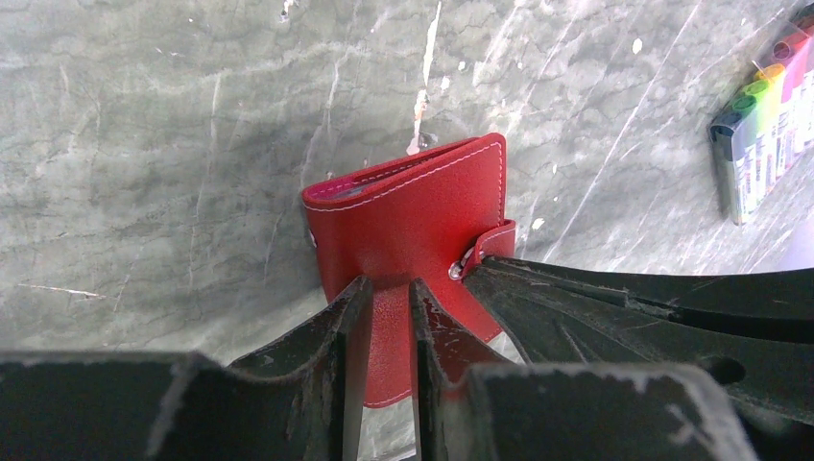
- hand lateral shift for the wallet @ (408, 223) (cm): right by 0.7
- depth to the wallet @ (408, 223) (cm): 14.4
